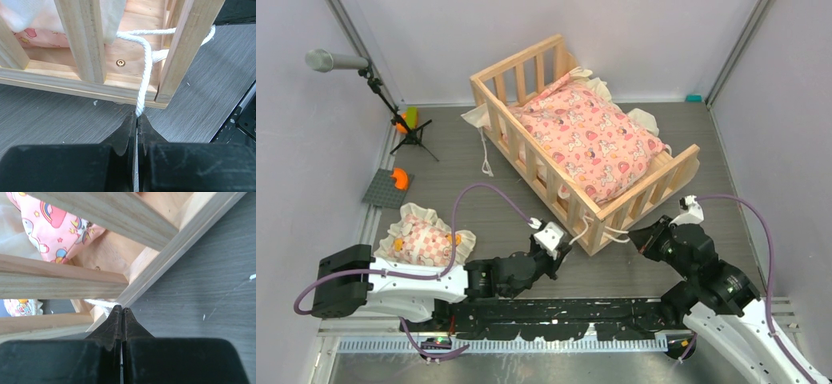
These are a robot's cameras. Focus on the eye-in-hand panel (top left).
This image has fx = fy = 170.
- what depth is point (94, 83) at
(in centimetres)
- 18.7 centimetres
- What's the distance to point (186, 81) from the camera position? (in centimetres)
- 34.2 centimetres
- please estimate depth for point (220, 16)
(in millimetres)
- 184 millimetres
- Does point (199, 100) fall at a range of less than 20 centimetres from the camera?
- no
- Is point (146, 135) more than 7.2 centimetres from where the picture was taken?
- yes
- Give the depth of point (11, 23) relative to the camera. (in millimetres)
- 154 millimetres
